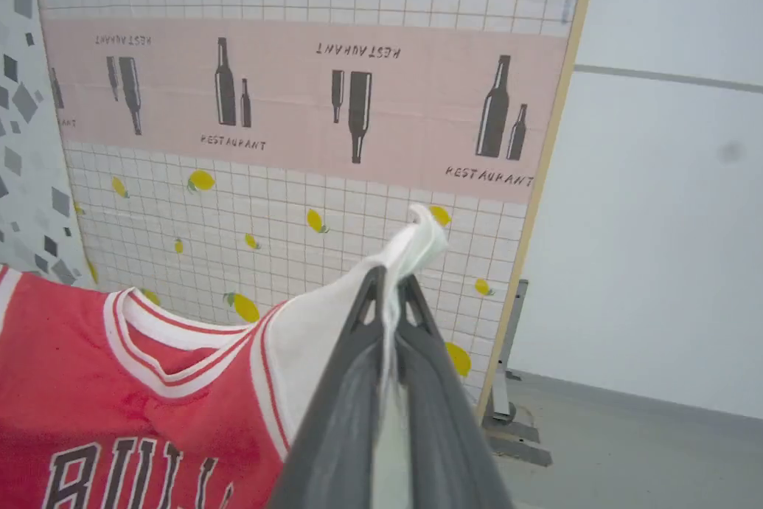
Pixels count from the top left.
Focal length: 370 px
Please work out how wide the pink bottle banner @ column 408, row 107 is.
A: 0.293 m B: 0.084 m C: 0.157 m
A
Estimate the distance from the camera to the pink bottle banner @ column 408, row 107.
A: 0.722 m B: 0.358 m
A
